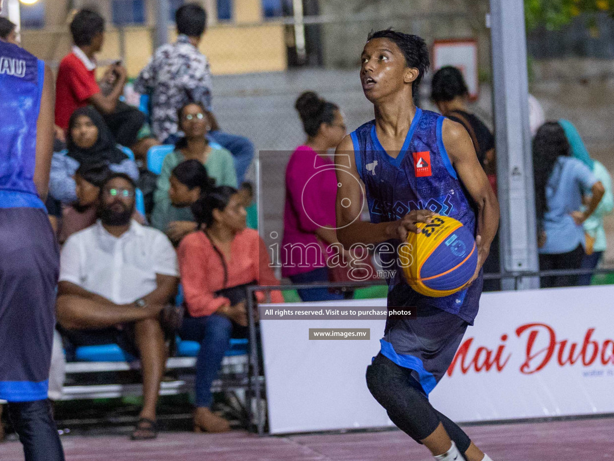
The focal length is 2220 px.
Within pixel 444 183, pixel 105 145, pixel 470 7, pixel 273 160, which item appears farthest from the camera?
pixel 470 7

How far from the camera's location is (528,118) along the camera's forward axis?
1720 centimetres

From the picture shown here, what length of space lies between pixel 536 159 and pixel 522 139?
2460 mm

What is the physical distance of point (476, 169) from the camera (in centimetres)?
945

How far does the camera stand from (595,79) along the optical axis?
120ft

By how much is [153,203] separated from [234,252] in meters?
2.95

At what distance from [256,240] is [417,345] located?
25.6 ft

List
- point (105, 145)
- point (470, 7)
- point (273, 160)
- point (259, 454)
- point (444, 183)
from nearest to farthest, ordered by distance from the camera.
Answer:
1. point (444, 183)
2. point (259, 454)
3. point (105, 145)
4. point (273, 160)
5. point (470, 7)

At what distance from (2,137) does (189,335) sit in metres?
9.56

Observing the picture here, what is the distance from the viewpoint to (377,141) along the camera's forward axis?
31.4 ft

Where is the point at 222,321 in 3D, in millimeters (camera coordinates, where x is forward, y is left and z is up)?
(16428, 623, -672)

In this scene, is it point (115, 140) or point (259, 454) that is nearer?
point (259, 454)

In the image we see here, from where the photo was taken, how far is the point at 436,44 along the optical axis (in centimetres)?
2276

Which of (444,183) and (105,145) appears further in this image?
(105,145)

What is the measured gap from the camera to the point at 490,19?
17.3 m

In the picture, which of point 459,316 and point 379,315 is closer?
point 459,316

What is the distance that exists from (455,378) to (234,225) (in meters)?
2.13

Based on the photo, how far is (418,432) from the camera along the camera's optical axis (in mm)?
9317

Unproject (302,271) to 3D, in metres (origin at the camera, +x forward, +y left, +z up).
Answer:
(16.91, 0.04, -0.31)

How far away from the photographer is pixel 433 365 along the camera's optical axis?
31.5ft

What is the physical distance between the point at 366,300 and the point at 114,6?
1026 inches

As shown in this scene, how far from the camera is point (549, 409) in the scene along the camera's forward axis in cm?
1622

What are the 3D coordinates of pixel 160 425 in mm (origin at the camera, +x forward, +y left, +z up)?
(18008, 1188, -1584)
